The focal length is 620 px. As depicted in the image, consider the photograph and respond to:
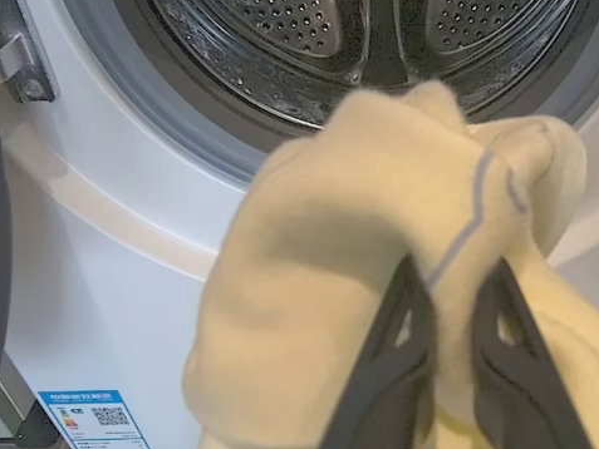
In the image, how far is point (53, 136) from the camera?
0.43 meters

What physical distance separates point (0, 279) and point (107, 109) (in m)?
0.11

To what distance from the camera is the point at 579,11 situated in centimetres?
34.7

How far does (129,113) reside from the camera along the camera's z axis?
412 millimetres

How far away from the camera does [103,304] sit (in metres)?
0.50

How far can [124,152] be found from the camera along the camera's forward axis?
0.43 m

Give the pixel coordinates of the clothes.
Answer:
(359, 243)

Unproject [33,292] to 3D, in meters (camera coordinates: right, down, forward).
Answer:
(-0.184, 0.048, 0.503)

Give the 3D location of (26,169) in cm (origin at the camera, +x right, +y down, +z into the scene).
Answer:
(-16.4, -3.5, 43.0)

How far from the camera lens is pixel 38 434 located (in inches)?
26.04

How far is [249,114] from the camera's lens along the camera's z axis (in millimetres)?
439

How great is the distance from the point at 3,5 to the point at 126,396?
0.34 metres

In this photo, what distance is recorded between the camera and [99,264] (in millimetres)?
474
